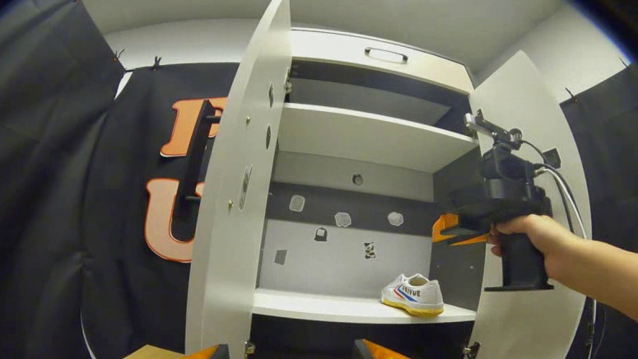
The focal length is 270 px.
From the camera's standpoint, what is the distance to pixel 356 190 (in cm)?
69.5

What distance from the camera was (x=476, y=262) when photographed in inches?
18.28

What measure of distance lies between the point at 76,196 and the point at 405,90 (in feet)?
3.857

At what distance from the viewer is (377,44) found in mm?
641

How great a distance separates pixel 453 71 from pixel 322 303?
0.775 m

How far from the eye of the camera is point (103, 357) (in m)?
0.489

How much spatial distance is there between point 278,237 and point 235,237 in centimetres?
41.5

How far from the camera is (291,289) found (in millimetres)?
607

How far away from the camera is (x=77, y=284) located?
0.550 m

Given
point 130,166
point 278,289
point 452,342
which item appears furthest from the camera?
point 130,166

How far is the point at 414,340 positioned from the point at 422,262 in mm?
257

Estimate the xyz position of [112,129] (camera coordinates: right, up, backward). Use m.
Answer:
(-0.893, 0.307, -0.895)

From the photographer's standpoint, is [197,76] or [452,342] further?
[197,76]

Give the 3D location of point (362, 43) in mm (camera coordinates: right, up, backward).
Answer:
(129, 435, -637)

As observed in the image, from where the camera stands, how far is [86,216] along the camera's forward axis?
2.273 ft

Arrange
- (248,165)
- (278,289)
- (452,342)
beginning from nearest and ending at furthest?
1. (248,165)
2. (452,342)
3. (278,289)

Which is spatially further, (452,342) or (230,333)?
(452,342)

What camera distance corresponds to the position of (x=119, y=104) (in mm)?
958

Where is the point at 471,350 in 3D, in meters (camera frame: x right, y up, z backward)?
(0.313, -0.346, -0.343)

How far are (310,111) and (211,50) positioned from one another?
44.36 inches

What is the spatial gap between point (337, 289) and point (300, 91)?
638 millimetres

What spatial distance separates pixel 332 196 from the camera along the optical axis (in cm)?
68.2

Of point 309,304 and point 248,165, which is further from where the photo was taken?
point 309,304
